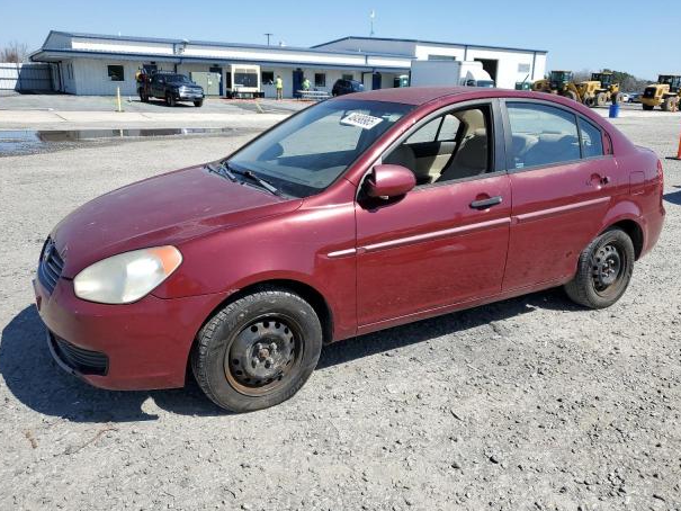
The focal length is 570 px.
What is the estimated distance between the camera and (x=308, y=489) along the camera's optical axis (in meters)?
2.56

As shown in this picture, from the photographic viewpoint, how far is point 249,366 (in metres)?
3.01

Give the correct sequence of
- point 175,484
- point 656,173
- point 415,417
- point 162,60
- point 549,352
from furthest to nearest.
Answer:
point 162,60 > point 656,173 > point 549,352 > point 415,417 > point 175,484

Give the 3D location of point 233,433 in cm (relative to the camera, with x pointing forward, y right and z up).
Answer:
(293, -54, -91)

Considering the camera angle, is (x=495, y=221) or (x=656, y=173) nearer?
(x=495, y=221)

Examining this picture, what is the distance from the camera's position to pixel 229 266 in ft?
9.19

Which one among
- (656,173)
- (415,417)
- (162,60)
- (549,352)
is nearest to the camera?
(415,417)

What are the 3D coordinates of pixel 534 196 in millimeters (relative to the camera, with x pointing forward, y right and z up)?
(3778, 1280, 391)

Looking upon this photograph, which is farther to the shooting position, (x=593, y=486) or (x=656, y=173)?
(x=656, y=173)

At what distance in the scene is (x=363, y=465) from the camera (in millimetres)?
2718

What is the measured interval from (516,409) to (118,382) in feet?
6.91

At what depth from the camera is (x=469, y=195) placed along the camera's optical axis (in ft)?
11.6

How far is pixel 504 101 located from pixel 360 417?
7.50 ft

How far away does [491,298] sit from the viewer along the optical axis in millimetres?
3856

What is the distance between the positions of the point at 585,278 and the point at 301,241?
245 centimetres

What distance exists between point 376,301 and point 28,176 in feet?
27.6

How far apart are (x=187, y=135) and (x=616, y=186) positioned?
48.3 ft

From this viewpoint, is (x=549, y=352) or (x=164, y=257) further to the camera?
(x=549, y=352)

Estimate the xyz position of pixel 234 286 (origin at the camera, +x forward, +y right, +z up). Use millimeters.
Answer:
(2821, -519, -152)

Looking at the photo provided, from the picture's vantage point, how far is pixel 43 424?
2.95 meters

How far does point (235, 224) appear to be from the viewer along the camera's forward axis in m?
2.90

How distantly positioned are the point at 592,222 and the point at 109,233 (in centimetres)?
324

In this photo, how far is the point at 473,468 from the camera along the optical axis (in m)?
2.71
